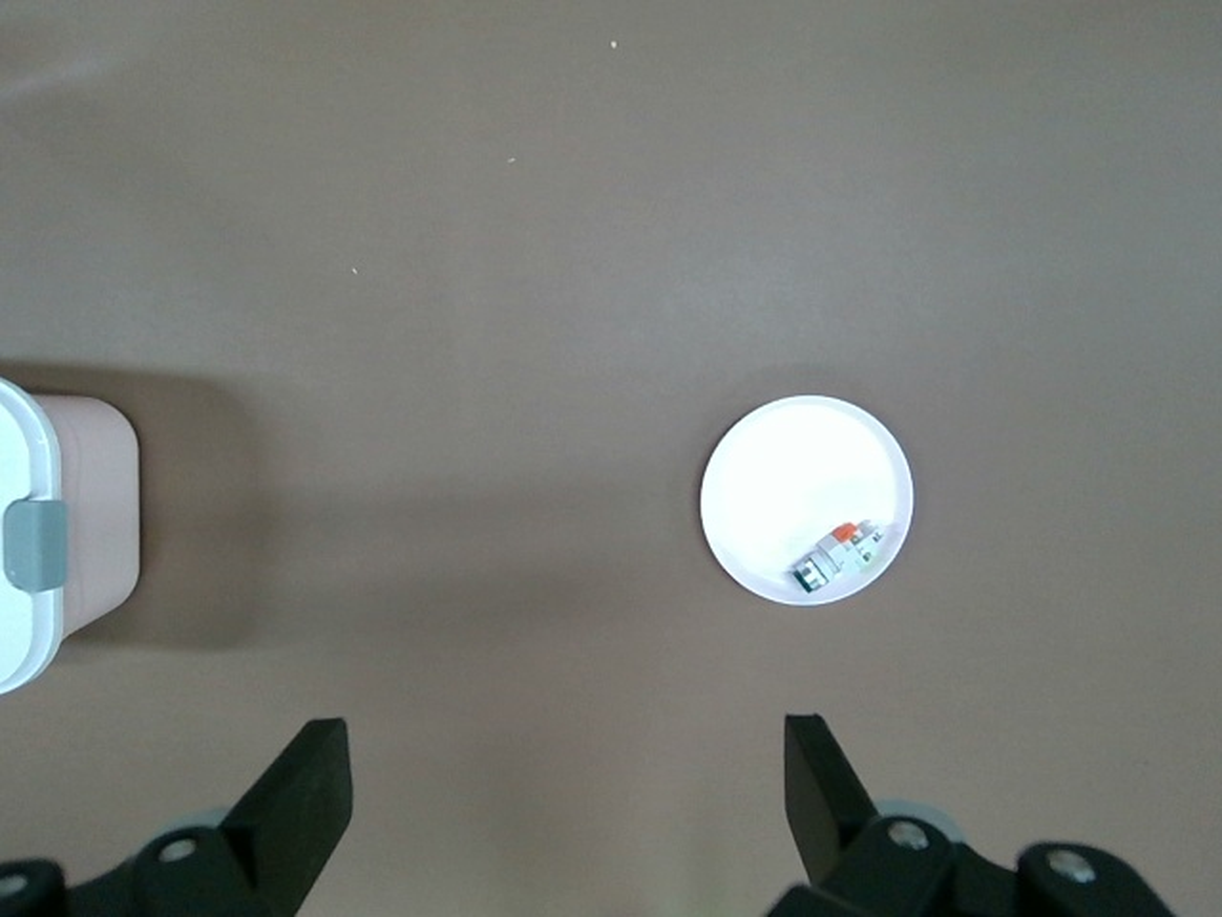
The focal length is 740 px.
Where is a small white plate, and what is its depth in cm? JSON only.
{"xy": [808, 463], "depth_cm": 64.9}
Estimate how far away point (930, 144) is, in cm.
62.1
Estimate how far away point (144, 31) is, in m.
0.624
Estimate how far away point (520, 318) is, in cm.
64.5
